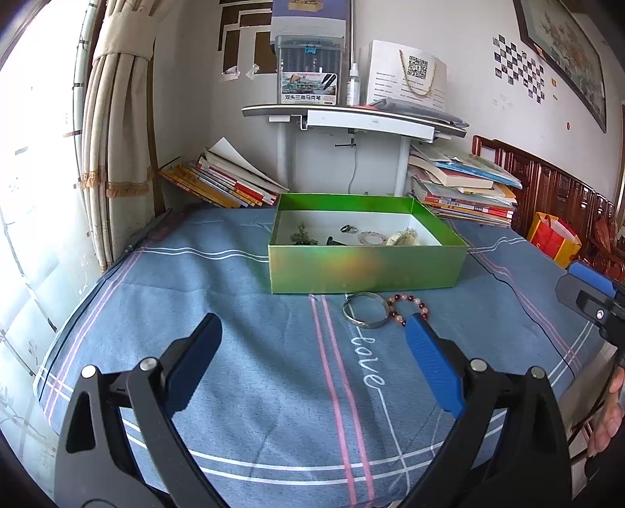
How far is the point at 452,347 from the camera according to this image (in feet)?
0.26

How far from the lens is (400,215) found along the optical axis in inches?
18.84

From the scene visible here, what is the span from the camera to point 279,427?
0.519ft

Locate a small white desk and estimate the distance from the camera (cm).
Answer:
(351, 117), 36.8 cm

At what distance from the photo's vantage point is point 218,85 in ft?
1.74

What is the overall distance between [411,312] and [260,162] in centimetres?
57.7

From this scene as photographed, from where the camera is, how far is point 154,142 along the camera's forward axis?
42.5cm

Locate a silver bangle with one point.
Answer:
(365, 310)

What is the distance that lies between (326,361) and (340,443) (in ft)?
0.29

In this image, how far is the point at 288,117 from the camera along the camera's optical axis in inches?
15.19

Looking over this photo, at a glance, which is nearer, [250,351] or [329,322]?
[250,351]

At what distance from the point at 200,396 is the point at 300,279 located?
0.18 metres

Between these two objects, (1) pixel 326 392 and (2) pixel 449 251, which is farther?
(2) pixel 449 251

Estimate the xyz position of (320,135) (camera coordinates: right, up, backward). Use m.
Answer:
(0.025, 0.325, -0.641)

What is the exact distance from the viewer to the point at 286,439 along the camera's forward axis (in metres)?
0.15

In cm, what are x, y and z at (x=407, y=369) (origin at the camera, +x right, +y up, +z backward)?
(9.8, -12.4, -21.1)

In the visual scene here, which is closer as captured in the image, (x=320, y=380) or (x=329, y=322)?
(x=320, y=380)

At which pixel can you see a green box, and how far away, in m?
(367, 269), 0.296 m

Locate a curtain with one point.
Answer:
(116, 136)

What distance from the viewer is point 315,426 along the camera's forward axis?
0.527ft

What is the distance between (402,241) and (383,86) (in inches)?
15.79
